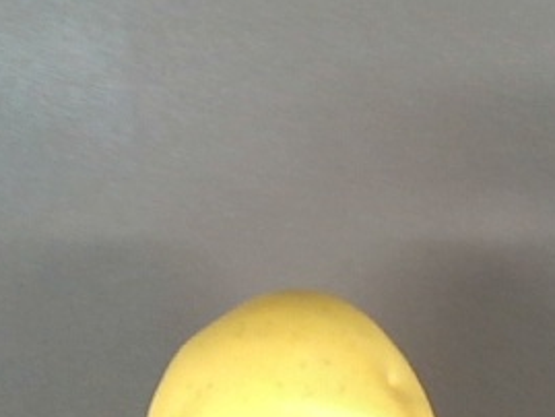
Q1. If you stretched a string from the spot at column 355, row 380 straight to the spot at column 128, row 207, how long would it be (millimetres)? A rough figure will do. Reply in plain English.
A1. 141 millimetres or so.

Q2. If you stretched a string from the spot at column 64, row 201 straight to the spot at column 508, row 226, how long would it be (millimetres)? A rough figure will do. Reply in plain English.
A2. 138 millimetres or so.

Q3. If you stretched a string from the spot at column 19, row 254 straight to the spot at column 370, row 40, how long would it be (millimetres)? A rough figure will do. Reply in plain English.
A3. 129 millimetres or so.

